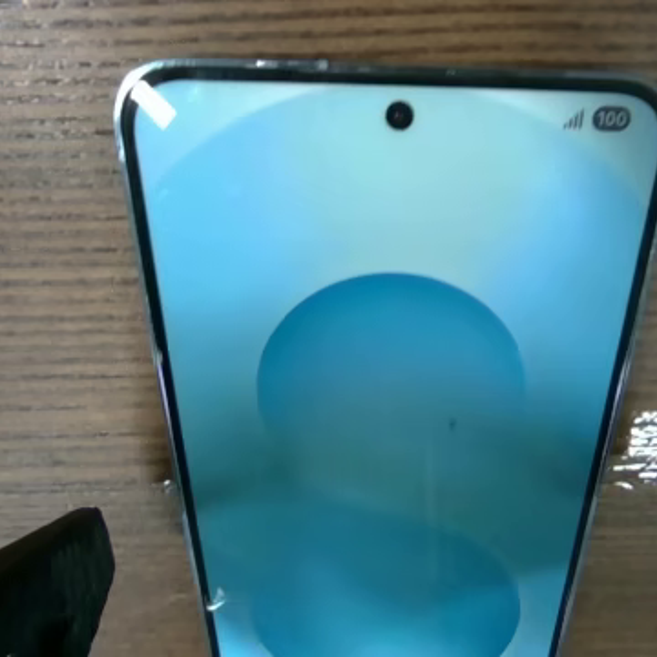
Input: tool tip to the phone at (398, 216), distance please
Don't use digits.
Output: fifty-two millimetres
